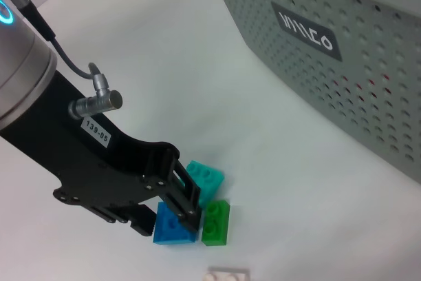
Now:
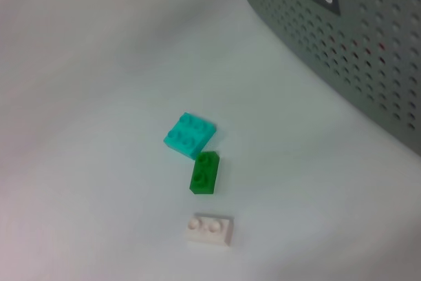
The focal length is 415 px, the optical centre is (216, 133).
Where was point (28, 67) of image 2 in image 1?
hidden
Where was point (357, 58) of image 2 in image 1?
[363, 101]
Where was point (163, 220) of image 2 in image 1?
[176, 276]
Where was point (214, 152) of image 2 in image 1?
[224, 201]
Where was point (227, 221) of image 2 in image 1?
[243, 275]
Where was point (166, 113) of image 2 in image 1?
hidden
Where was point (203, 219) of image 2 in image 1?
[217, 274]
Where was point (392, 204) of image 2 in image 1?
[414, 248]
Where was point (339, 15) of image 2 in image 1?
[341, 61]
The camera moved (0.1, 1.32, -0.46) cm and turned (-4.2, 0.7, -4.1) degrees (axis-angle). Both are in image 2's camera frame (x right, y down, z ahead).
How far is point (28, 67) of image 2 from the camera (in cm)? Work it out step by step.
Same point in image 1: hidden, so can't triangulate
Depth: about 48.7 cm
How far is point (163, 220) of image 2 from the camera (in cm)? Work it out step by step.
Same point in image 1: (176, 276)
Lens distortion: small
Corrected for the turn = (176, 276) rotated by (4.2, -0.7, 4.1) degrees = (163, 240)
Disparity in y = 240 - 220 = 20 px
Pixels from centre = 240 - 133 = 107 px
Depth = (focal length * move down - pixels from centre * move ahead) / disparity = (415 * 1.32 - 107 * (-0.46)) / 20 = (547.8 - (-49.22)) / 20 = 597.02 / 20 = 29.9 cm
